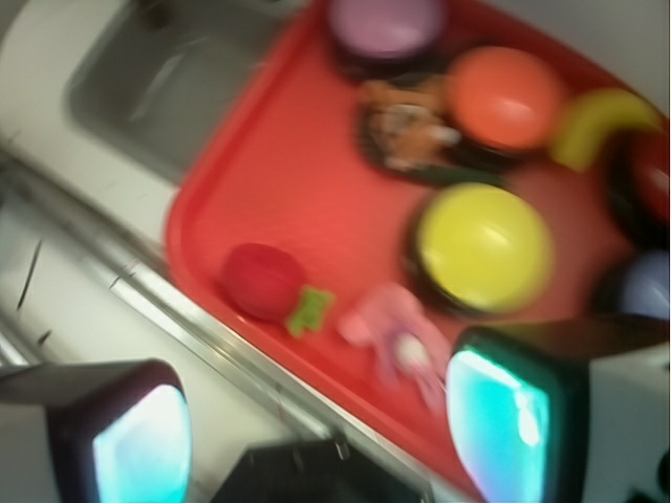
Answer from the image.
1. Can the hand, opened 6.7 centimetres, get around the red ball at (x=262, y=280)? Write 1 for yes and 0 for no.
1
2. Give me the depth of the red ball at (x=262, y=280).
20.3 centimetres from the camera.
